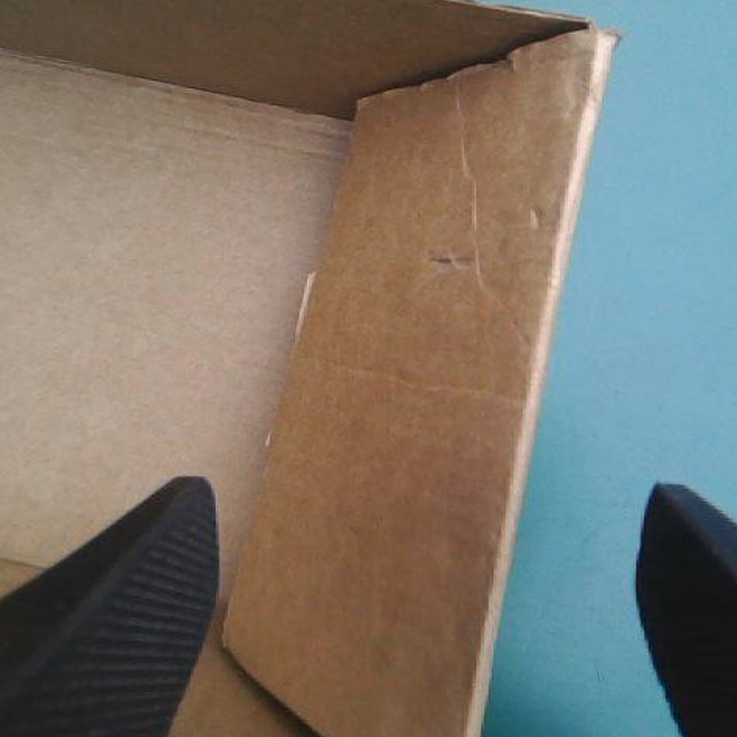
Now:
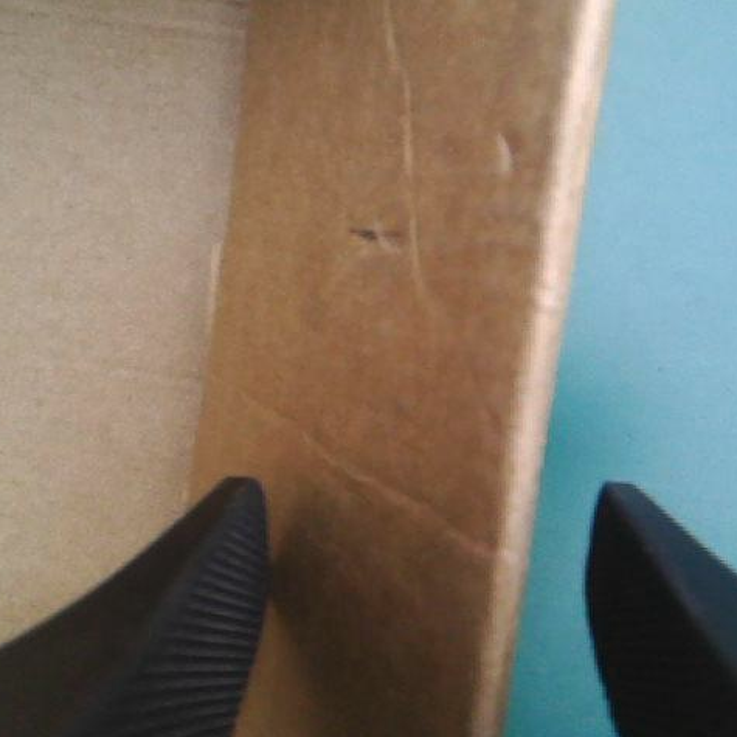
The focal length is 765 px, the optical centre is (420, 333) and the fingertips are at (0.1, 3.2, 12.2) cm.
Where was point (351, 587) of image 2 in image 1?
[429, 446]
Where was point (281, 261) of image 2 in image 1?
[372, 280]
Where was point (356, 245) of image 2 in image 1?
[435, 267]
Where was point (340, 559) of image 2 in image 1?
[420, 435]
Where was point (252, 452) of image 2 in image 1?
[339, 397]
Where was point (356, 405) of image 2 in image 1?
[432, 351]
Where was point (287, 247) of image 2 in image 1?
[378, 272]
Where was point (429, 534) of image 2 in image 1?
[484, 403]
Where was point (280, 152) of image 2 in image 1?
[374, 218]
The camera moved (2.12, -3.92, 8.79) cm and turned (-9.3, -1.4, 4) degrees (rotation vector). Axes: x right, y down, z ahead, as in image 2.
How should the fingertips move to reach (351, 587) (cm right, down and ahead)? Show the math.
Match in image 1: (429, 446)
Lens distortion: small
Corrected for the turn = (429, 446) rotated by (9.3, 1.4, -4) degrees = (451, 320)
Disparity in y = 320 - 587 = -267 px
Pixels from centre = 320 - 333 = -13 px
Depth = (focal length · move down - pixels from centre · move ahead) / disparity = (765 · (-3.92) - (-13) · 8.79) / (-267) = (-2998.8 - (-114.27)) / (-267) = -2884.53 / (-267) = 10.8 cm
Right of the camera = (x - centre x) · depth / focal length = (351 - 420) · 10.8 / 765 = -1.0 cm
Down from the camera = (y - centre y) · depth / focal length = (587 - 333) · 10.8 / 765 = 3.6 cm
Offset = (right, down, depth) - fingertips = (-1.0, 3.6, 10.8) - (0.1, 3.2, 12.2) = (-1.1, 0.4, -1.4) cm
Between the fingers? yes
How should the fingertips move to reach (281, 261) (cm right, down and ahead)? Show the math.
Match in image 1: (372, 280)
Lens distortion: small
Corrected for the turn = (372, 280) rotated by (9.3, 1.4, -4) degrees = (382, 156)
Disparity in y = 156 - 261 = -105 px
Pixels from centre = 156 - 333 = -177 px
Depth = (focal length · move down - pixels from centre · move ahead) / disparity = (765 · (-3.92) - (-177) · 8.79) / (-105) = (-2998.8 - (-1555.83)) / (-105) = -1442.97 / (-105) = 13.7 cm
Right of the camera = (x - centre x) · depth / focal length = (281 - 420) · 13.7 / 765 = -2.5 cm
Down from the camera = (y - centre y) · depth / focal length = (261 - 333) · 13.7 / 765 = -1.3 cm
Offset = (right, down, depth) - fingertips = (-2.5, -1.3, 13.7) - (0.1, 3.2, 12.2) = (-2.6, -4.5, 1.5) cm
Between the fingers? no
